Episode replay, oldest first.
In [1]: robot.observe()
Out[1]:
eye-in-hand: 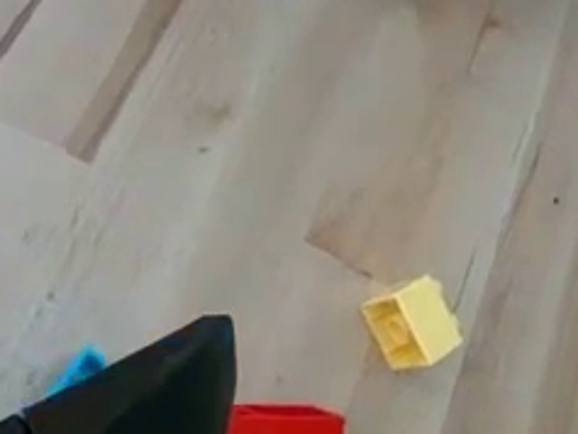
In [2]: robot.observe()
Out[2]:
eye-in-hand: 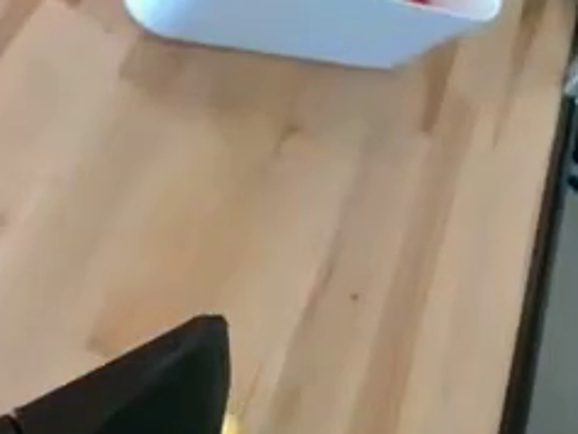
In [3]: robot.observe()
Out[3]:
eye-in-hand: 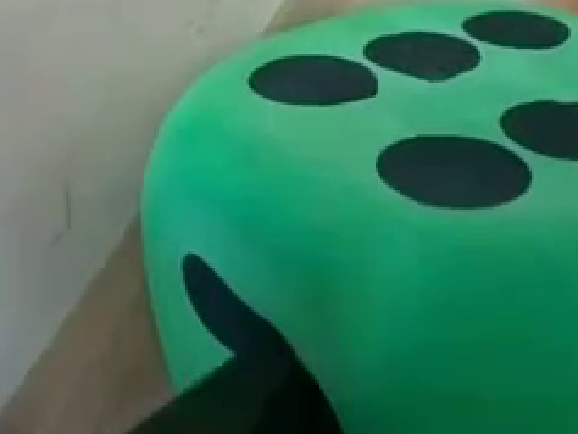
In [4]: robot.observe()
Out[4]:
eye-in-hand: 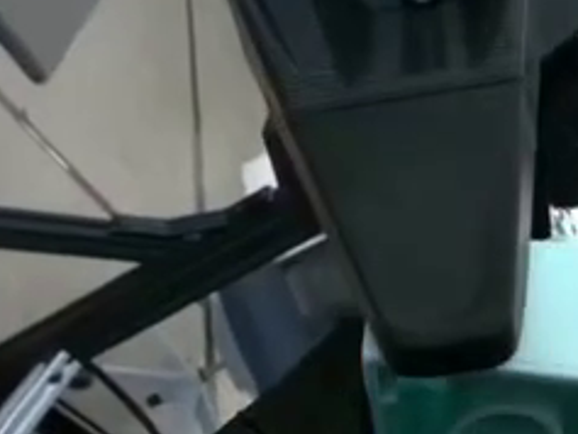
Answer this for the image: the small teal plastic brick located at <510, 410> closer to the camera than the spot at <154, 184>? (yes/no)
Yes
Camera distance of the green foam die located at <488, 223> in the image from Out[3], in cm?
8.1 centimeters, roughly.
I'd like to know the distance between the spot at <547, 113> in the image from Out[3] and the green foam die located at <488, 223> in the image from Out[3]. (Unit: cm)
Best guess: 2.7 centimeters.
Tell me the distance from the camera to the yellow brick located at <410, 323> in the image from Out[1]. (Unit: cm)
I'd estimate 30.9 centimeters.
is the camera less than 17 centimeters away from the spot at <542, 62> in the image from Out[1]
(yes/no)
No
